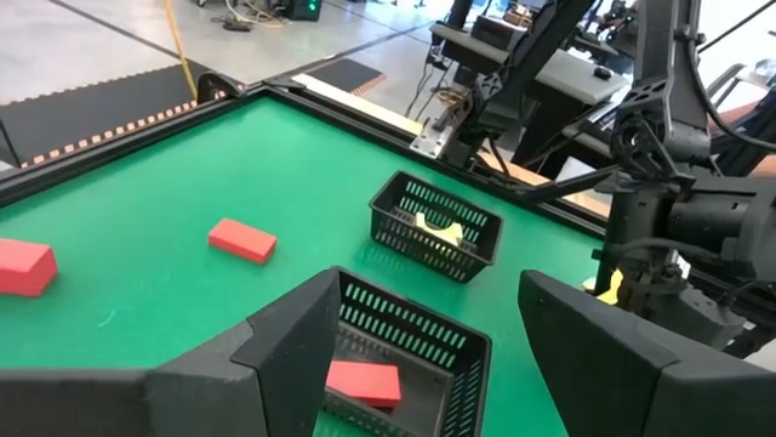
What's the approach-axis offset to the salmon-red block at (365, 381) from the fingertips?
0.165 meters
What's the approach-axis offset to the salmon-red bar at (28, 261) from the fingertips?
0.178 meters
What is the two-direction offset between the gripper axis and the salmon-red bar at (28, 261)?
Left 0.295 meters; down 0.077 meters
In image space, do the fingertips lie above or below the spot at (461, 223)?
Below
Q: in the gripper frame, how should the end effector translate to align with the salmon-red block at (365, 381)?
Left 0.032 meters; down 0.181 meters
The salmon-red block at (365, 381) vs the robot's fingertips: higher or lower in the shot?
Lower
